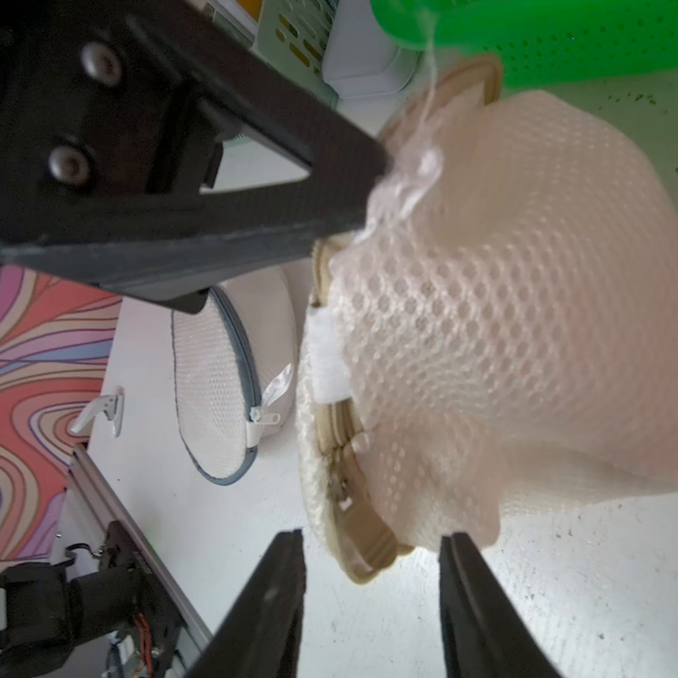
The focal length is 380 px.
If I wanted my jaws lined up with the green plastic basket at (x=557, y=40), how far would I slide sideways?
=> right by 0.088 m
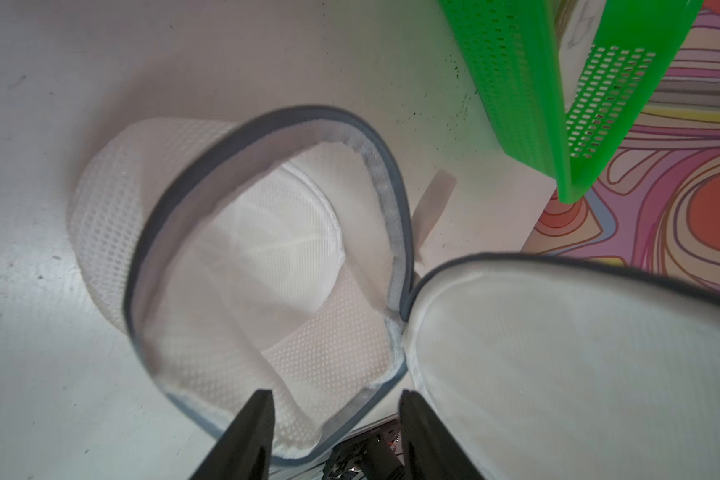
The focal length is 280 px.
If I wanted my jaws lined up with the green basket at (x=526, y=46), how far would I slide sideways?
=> right by 0.117 m
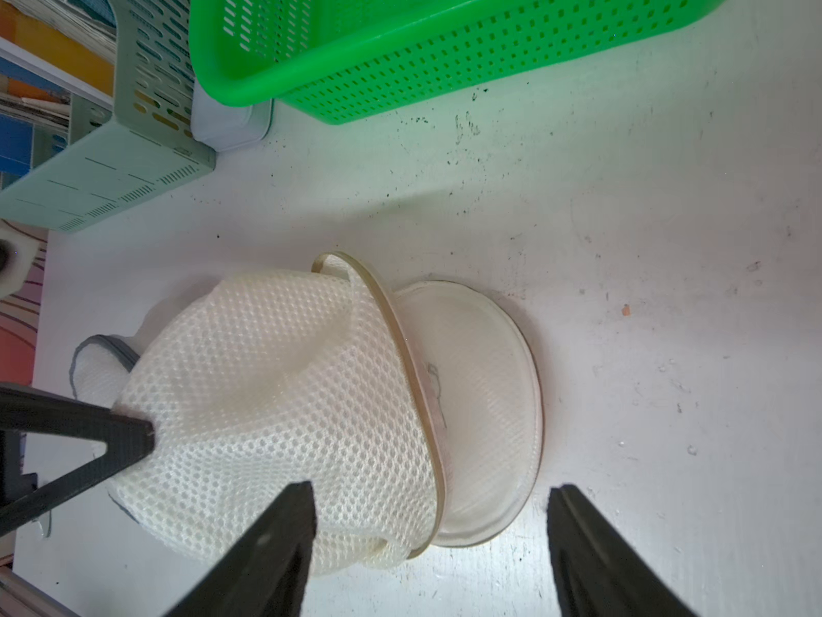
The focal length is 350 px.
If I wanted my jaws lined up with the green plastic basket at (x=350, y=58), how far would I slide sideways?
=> left by 0.052 m
